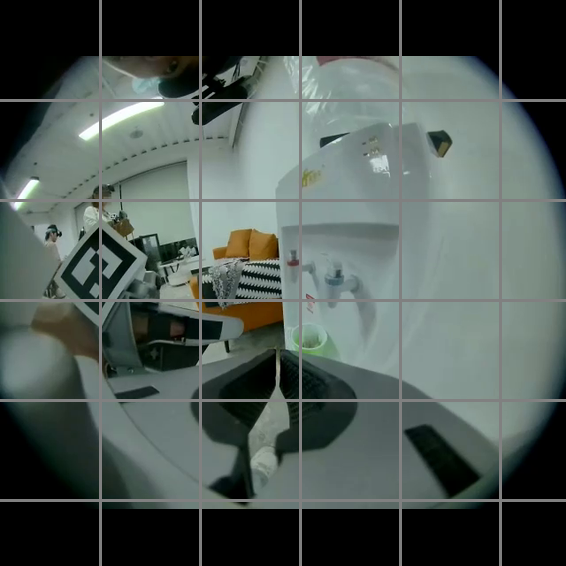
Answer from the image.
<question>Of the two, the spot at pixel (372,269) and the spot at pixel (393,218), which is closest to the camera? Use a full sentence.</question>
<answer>Of the two, the spot at pixel (372,269) and the spot at pixel (393,218), the one nearest the camera is the spot at pixel (393,218).</answer>
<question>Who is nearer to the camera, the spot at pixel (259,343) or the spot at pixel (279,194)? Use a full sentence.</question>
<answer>Checking the spot at pixel (259,343) against the spot at pixel (279,194), the one with less depth is the spot at pixel (279,194).</answer>
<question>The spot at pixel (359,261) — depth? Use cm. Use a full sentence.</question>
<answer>From where the picture was taken, the spot at pixel (359,261) is about 16.7 centimeters away.</answer>
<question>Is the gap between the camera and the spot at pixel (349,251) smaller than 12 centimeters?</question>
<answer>No</answer>
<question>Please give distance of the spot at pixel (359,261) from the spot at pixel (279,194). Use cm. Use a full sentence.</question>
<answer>From the spot at pixel (359,261) to the spot at pixel (279,194) it is 21.4 centimeters.</answer>
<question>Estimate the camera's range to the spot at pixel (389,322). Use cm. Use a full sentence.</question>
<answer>Looking through the camera, the spot at pixel (389,322) is about 13.6 centimeters away.</answer>
